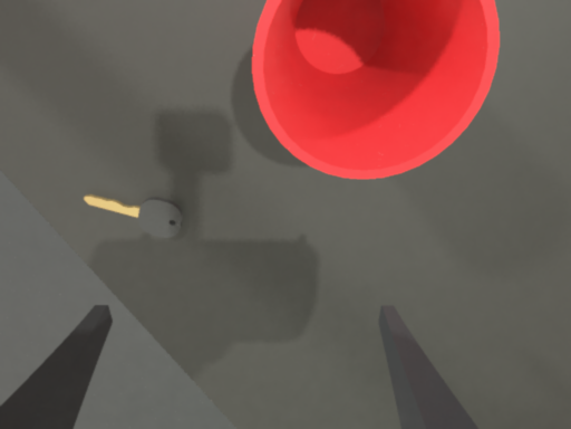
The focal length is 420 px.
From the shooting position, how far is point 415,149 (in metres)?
0.135

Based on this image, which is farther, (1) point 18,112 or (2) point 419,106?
(1) point 18,112

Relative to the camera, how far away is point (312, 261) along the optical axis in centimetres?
27.2

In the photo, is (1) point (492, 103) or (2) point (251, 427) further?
(2) point (251, 427)

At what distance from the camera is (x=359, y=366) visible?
1.056 feet

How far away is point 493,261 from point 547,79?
0.374ft

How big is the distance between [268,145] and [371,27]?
7.8 cm

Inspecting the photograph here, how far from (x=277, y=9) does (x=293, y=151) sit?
40 millimetres

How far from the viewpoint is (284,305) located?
0.955ft

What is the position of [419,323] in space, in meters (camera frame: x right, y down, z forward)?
(0.095, 0.077, 0.299)

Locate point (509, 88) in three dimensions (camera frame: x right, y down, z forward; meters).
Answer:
(0.114, -0.064, 0.216)

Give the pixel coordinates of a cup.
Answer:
(373, 78)

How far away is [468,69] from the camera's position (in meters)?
0.127

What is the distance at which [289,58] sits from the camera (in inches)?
6.76

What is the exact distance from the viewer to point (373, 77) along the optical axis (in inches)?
7.48

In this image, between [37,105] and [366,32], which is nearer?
[366,32]

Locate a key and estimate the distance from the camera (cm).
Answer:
(147, 213), 25.1 cm

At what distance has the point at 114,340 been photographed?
160.1 cm

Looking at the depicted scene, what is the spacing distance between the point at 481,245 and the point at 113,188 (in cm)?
22.6
